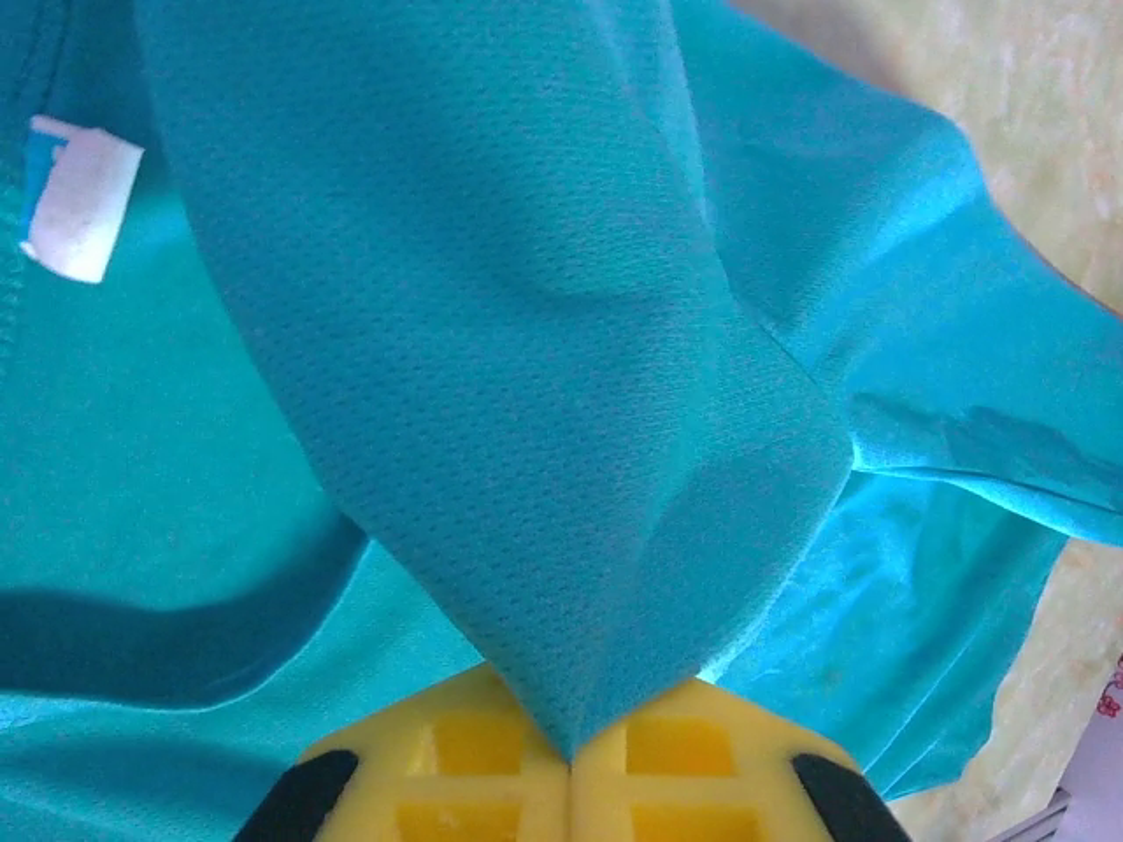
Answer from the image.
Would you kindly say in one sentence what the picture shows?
The picture shows a close-up of a teal piece of clothing or cloth being held by a yellow gripper above a beige surface.

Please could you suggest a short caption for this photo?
Yellow gripper holding teal fabric

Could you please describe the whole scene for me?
A yellow gripper is pinching a fold of teal fabric that looks like a garment, with a small white label visible at the left. The fabric is spread over a pale, mottled beige surface. Part of a light-coloured object with red markings shows at the right edge.

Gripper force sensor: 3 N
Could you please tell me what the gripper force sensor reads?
3 N

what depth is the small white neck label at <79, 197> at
0.121 m.

